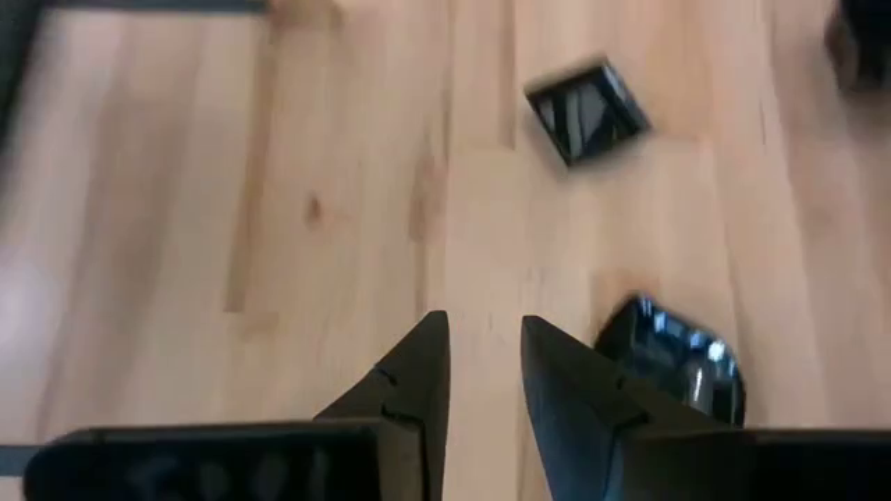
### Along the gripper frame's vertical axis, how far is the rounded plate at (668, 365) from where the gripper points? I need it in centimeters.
Shift 8.1 cm down.

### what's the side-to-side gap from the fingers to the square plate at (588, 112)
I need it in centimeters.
7.8 cm right or so.

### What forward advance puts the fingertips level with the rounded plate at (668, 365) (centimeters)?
The rounded plate at (668, 365): 10.8 cm.

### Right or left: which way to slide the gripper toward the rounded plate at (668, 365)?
Pretty sure it's right.

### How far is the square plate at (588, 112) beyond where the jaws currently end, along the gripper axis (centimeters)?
Approximately 20.7 cm.

